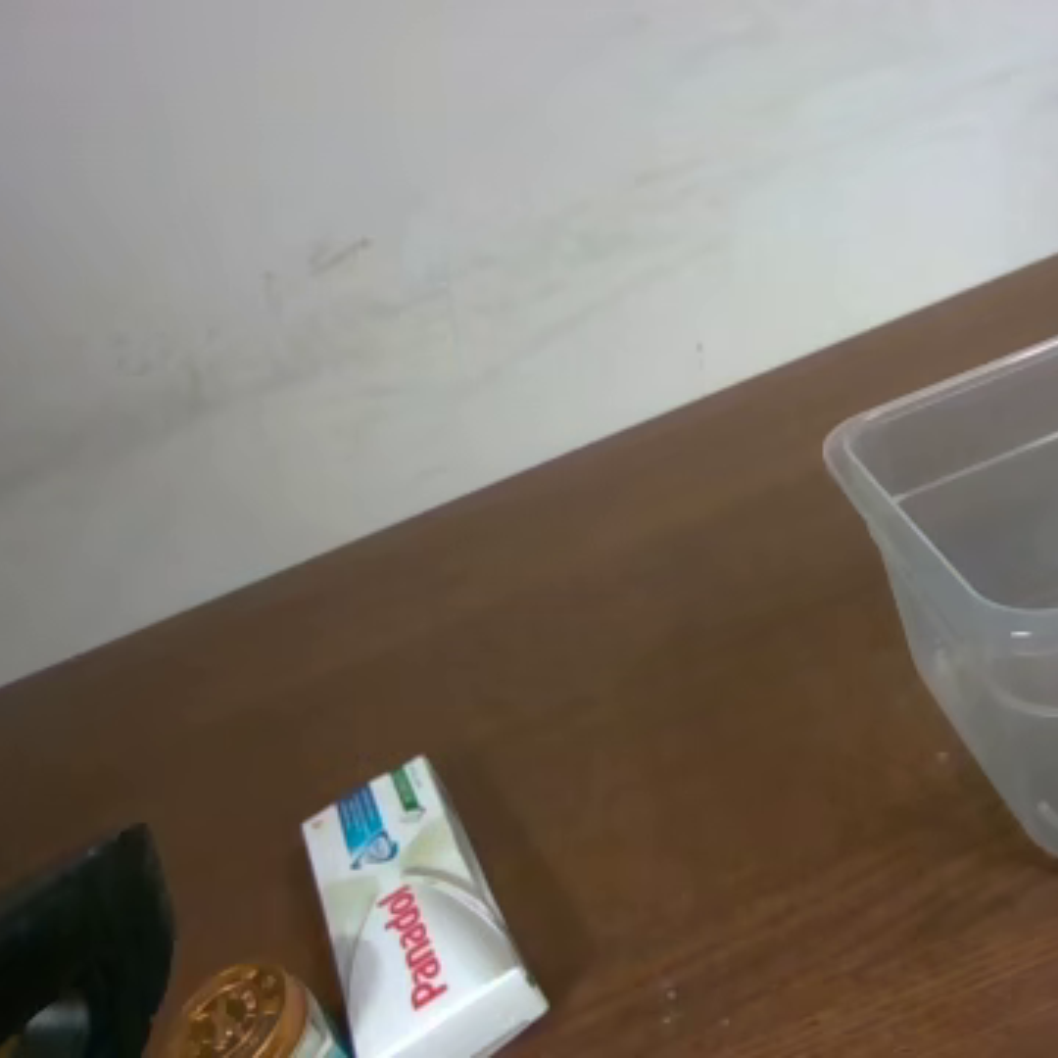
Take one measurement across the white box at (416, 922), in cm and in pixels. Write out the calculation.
Physical size ≈ 4.9 cm
Endpoints: (337, 961), (485, 890)
Size in pixels = √((485 - 337)² + (961 - 890)²) = 164 px
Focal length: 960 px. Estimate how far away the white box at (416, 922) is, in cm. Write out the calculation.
Distance from the camera = focal length · physical size / size in pixels = 960 · 4.9 / 164 = 28.7 cm
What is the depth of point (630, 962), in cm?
29.2
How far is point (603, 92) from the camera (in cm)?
55.3
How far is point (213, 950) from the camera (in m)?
0.356
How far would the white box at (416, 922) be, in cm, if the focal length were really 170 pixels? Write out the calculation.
Distance from the camera = focal length · physical size / size in pixels = 170 · 4.9 / 164 = 5.1 cm
